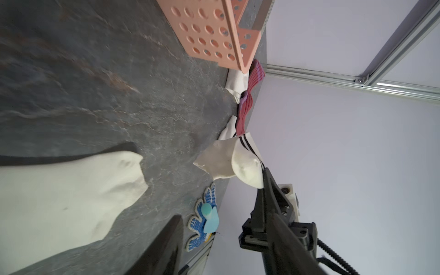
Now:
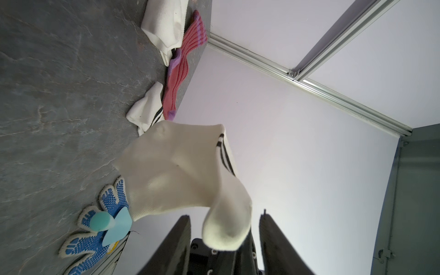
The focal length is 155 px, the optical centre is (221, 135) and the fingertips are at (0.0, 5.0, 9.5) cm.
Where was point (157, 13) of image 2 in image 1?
[234, 78]
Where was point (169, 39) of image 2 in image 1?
[241, 90]
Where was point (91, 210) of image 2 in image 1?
[200, 201]
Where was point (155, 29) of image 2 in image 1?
[233, 87]
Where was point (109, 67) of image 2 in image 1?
[212, 114]
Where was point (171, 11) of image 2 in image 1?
[242, 74]
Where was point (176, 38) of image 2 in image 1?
[244, 86]
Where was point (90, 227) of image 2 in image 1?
[200, 212]
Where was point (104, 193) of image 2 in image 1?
[206, 192]
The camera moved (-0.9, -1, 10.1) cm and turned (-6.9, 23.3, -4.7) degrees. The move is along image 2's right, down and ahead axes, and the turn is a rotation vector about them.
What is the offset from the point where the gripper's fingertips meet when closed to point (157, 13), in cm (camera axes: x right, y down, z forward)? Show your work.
Match in image 1: (234, 78)
Lens distortion: small
Corrected for the turn = (234, 78) rotated by (6.9, -23.3, 4.7) degrees = (174, 51)
Disparity in y = 51 - 13 = 38 px
Pixels from centre = 51 - 135 = -84 px
Depth = (focal length * move down - pixels from centre * move ahead) / disparity = (155 * (-1) - (-84) * 10.1) / 38 = (-155 - (-848.4)) / 38 = 693.4 / 38 = 18.2 cm
Right of the camera: about -7.6 cm
Down from the camera: about -13.5 cm
Offset = (right, down, depth) - fingertips = (-7.6, -13.5, 18.2) - (0.0, 5.0, 9.5) = (-7.6, -18.5, 8.7) cm
Between the fingers? no
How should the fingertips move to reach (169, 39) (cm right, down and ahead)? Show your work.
Match in image 1: (241, 90)
Lens distortion: small
Corrected for the turn = (241, 90) rotated by (6.9, -23.3, 4.7) degrees = (181, 66)
Disparity in y = 66 - 39 = 27 px
Pixels from centre = 66 - 135 = -69 px
Depth = (focal length * move down - pixels from centre * move ahead) / disparity = (155 * (-1) - (-69) * 10.1) / 27 = (-155 - (-696.9)) / 27 = 541.9 / 27 = 20.1 cm
Right of the camera: about -6.9 cm
Down from the camera: about -11.7 cm
Offset = (right, down, depth) - fingertips = (-6.9, -11.7, 20.1) - (0.0, 5.0, 9.5) = (-6.9, -16.7, 10.6) cm
Between the fingers? no
